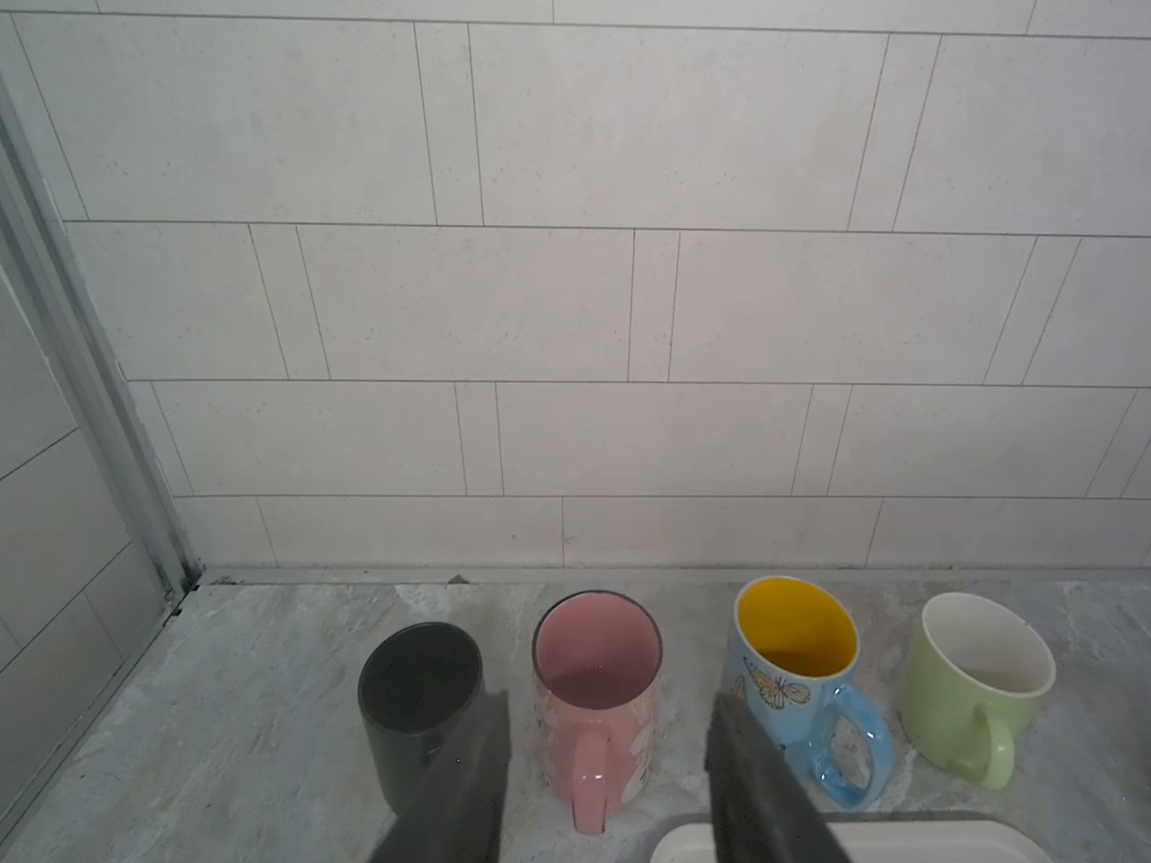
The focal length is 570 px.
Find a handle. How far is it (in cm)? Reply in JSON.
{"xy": [846, 704], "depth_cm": 36.4}
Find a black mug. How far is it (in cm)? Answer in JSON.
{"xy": [420, 686], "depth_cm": 42.3}
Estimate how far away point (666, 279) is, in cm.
48.8
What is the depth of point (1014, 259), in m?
0.485
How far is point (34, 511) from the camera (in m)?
0.462
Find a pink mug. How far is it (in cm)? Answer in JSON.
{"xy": [595, 643], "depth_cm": 41.9}
